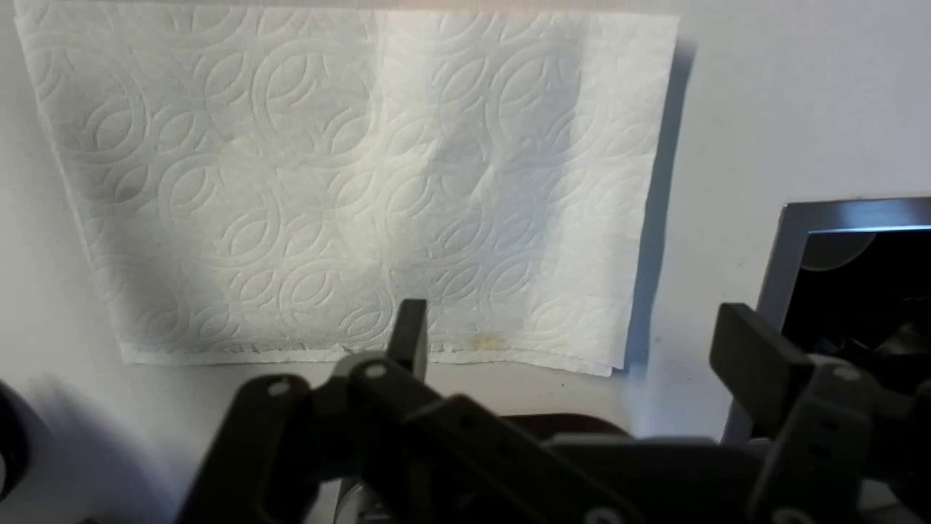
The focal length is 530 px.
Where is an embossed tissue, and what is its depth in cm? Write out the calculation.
Pixel: (350, 181)
Endpoints: (66, 180), (645, 196)
Span in pixels = sqrt((645 - 66)**2 + (196 - 180)**2) = 579 px
Actual span ~ 28.3 cm
Distance from the camera = focal length * actual span / span in pixels = 530 * 28.3 / 579 = 25.9 cm
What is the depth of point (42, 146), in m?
0.25
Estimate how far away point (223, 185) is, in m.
0.26
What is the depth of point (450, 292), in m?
0.29
